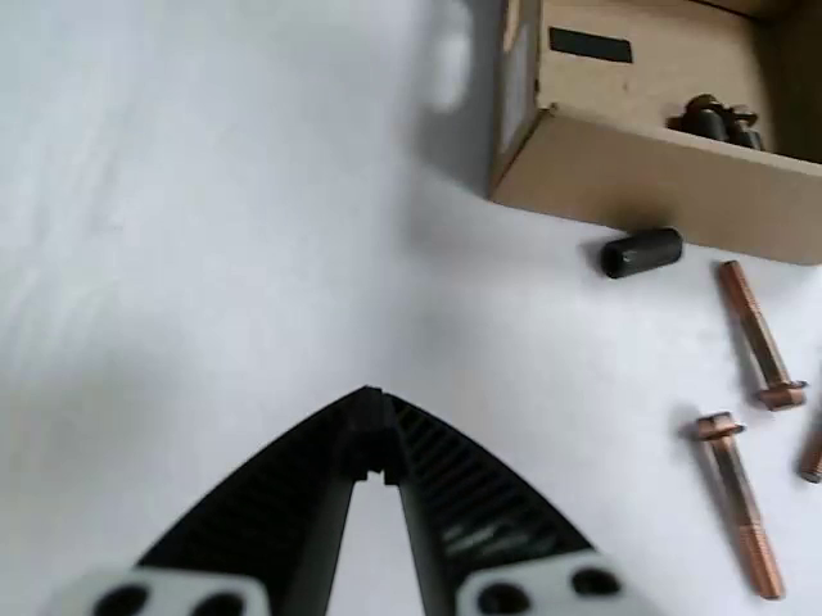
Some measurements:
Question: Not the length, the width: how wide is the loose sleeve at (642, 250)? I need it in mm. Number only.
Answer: 19

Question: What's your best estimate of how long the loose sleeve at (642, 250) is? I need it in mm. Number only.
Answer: 39

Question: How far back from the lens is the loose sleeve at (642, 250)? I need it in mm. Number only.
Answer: 259

